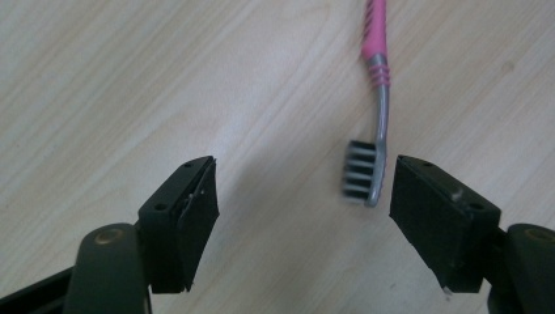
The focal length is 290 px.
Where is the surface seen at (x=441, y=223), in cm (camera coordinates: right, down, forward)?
(4.4, 1.8, 7.5)

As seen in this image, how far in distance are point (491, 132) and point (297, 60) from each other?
0.334ft

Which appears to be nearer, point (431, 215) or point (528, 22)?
point (431, 215)

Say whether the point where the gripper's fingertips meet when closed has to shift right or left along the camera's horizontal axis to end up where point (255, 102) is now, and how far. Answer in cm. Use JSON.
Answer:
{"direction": "left", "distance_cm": 2.0}

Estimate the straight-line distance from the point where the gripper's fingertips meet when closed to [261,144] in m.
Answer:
0.034

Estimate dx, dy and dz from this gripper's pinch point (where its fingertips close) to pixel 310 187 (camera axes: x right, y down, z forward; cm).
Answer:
(0.7, 0.7, 2.5)

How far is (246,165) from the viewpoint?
0.139 m

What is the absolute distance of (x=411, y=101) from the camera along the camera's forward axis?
13.9 centimetres

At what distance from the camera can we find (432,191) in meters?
0.079

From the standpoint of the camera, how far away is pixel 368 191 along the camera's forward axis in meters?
0.132

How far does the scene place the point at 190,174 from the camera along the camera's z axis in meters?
0.083

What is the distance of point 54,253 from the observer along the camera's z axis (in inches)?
5.43

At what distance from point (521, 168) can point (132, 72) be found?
197mm

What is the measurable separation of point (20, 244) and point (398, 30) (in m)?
0.213

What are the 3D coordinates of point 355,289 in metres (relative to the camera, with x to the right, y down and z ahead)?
(0.038, 0.065, 0.139)

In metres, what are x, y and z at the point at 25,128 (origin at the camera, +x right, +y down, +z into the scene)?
(-0.124, -0.014, 0.138)

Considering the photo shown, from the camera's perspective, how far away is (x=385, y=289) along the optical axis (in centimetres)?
13.9

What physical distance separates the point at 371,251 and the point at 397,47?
10.1 cm

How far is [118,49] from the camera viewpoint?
0.139m

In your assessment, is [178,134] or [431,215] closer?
[431,215]

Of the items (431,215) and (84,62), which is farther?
(84,62)

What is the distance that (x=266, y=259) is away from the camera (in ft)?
0.456

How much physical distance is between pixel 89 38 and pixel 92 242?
12.1 cm

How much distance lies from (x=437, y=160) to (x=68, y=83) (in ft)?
0.608

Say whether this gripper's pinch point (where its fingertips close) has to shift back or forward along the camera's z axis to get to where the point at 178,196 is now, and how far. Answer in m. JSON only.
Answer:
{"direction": "back", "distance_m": 0.042}
